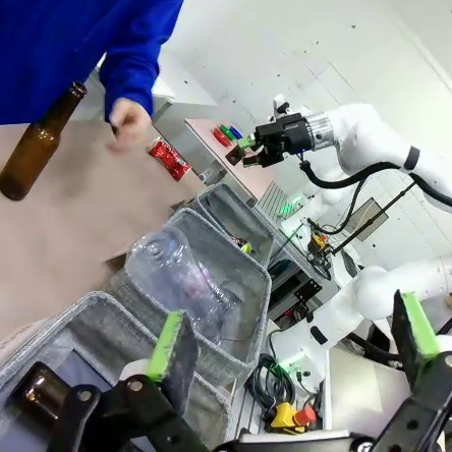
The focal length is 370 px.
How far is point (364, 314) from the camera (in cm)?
88.0
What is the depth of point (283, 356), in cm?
96.2
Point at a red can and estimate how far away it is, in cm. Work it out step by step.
Location: (169, 159)
Opposite edges: (154, 145), (185, 175)
Size in pixels = sqrt((185 - 154)^2 + (175 - 145)^2) = 43 px
Physical size: about 11.7 cm
Depth = focal length * physical size / size in pixels = 370 * 11.7 / 43 = 100.7 cm
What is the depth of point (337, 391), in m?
1.004
